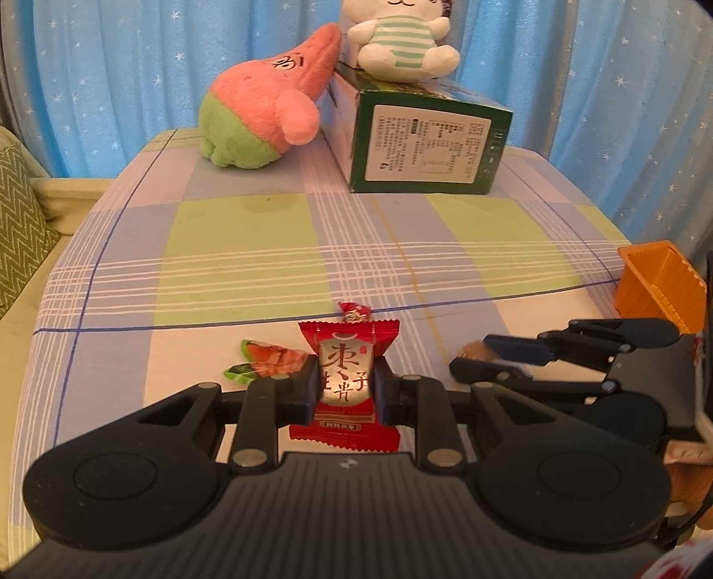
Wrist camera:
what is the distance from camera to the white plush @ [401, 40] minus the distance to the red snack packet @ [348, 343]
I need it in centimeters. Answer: 14.4cm
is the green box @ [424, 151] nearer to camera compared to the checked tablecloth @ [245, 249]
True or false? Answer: false
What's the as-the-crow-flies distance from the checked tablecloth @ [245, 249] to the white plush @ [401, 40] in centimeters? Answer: 28.2cm
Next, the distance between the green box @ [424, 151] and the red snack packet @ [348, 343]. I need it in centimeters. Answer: 29.8cm
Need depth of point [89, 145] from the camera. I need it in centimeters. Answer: 75.6cm
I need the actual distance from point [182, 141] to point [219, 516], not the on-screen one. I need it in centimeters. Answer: 56.8cm
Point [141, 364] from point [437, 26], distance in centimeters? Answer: 45.4cm
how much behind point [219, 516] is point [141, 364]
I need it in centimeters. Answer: 16.6cm
